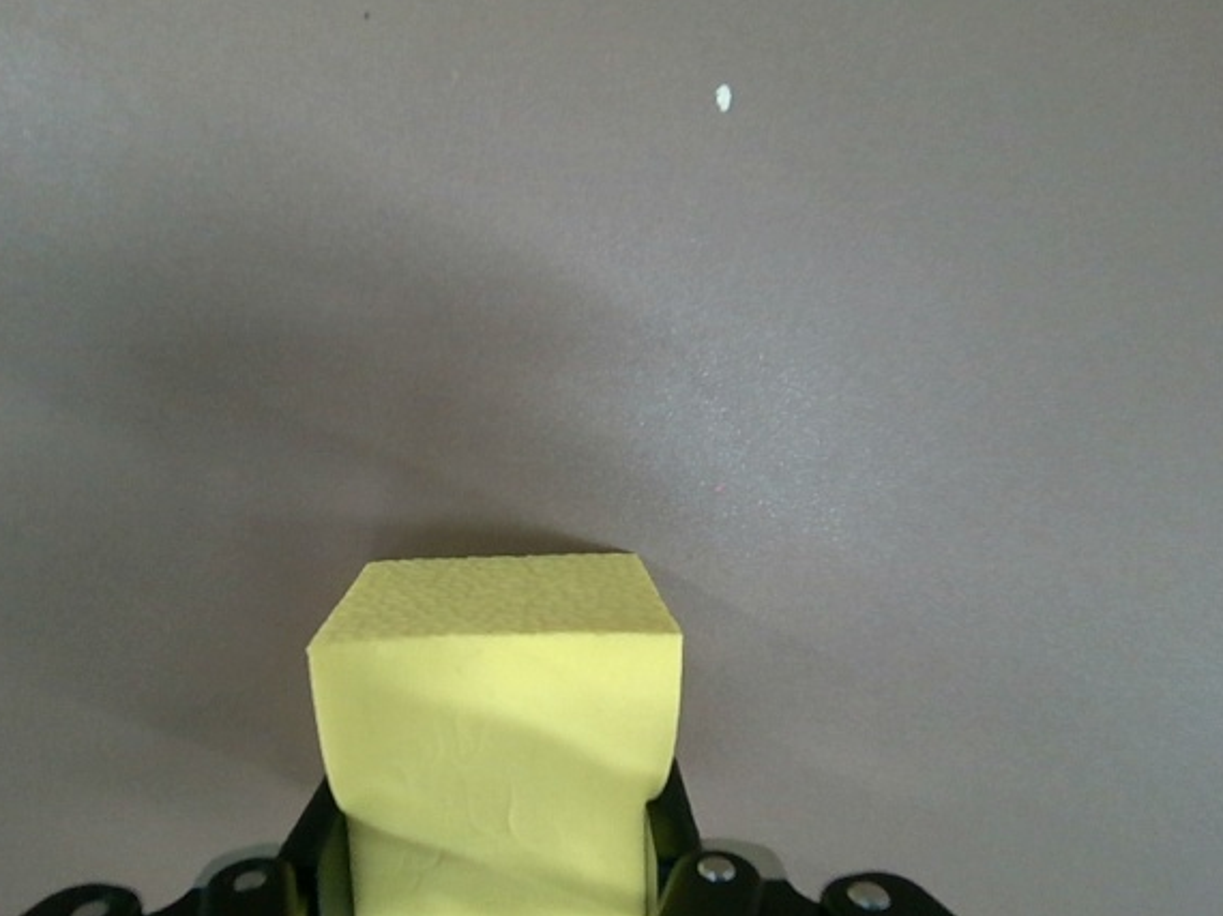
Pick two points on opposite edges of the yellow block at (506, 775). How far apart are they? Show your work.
Real size ≈ 5.3 cm
Edges: (331, 782), (668, 769)
Size in the image = √((668 - 331)² + (782 - 769)²) = 337 px
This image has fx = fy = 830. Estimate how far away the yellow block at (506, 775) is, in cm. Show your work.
Distance = focal length × real size / size in the image = 830 × 5.3 / 337 = 13.1 cm
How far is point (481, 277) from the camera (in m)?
0.18
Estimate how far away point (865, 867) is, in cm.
20.1
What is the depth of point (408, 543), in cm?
18.4
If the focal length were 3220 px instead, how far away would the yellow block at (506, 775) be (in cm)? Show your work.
Distance = focal length × real size / size in the image = 3220 × 5.3 / 337 = 50.6 cm
